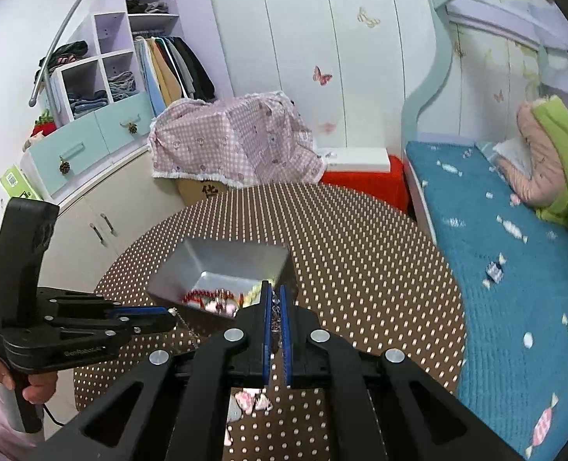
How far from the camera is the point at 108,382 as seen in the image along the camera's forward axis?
19.3 cm

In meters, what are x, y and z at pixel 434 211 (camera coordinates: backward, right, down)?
(-0.798, 0.584, -0.073)

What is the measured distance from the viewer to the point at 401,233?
33.1 centimetres

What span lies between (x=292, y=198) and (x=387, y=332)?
0.310 metres

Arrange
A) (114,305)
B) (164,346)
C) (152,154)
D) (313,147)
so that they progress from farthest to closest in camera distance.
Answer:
(313,147), (152,154), (164,346), (114,305)

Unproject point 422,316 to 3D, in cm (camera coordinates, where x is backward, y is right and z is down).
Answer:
(-22.3, 15.4, 9.5)

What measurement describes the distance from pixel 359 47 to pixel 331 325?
4.949ft

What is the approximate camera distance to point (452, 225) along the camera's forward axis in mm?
709

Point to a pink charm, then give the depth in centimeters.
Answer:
(251, 402), 17.7 centimeters

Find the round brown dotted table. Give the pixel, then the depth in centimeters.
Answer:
(372, 268), 29.1 centimeters

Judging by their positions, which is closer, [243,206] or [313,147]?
[243,206]

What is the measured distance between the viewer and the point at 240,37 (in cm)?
118.2

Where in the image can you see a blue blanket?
(508, 287)

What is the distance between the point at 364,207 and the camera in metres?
0.398

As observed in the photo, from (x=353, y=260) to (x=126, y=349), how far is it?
32.6cm

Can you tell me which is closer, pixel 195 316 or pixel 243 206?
pixel 195 316

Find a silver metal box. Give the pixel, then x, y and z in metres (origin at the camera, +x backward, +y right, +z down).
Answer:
(212, 260), at (-0.303, -0.093, 0.039)

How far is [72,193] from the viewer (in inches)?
28.38

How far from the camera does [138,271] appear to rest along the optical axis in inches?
14.22

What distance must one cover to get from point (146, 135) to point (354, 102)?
4.085 ft

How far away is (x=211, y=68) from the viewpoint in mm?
1305
